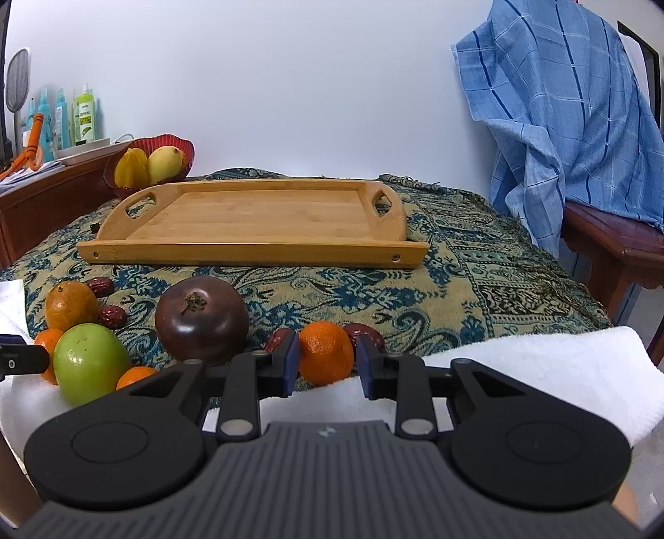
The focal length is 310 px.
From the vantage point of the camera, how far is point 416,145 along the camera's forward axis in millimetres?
750

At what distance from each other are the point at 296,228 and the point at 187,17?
2.578ft

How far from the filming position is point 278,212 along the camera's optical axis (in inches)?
15.92

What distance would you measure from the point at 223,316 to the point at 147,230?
24.7 cm

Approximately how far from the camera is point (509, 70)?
56.6 cm

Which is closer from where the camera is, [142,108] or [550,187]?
[550,187]

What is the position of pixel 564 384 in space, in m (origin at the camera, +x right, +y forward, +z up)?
(0.159, 0.152, -0.081)

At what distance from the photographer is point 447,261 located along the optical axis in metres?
0.317

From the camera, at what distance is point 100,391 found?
13.9 cm

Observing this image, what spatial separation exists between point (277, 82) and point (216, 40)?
0.750ft

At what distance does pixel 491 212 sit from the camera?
530mm

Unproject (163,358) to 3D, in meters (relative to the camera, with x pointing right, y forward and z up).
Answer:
(-0.119, 0.193, -0.068)

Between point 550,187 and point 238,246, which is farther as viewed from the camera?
point 550,187

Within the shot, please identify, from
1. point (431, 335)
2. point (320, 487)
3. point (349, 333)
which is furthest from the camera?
point (431, 335)

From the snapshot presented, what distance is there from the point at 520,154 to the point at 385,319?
0.679m

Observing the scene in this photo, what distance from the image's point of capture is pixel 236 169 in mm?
665

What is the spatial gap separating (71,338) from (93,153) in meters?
0.648

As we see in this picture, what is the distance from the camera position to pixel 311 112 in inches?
28.68

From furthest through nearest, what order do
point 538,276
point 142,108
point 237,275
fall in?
point 142,108, point 538,276, point 237,275

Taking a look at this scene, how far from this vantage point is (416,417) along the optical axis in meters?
0.061

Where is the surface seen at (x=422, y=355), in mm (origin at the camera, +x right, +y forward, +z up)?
(66, 204, -64)

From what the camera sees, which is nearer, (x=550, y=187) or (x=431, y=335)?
(x=431, y=335)

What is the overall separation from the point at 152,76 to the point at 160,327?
2.873 ft
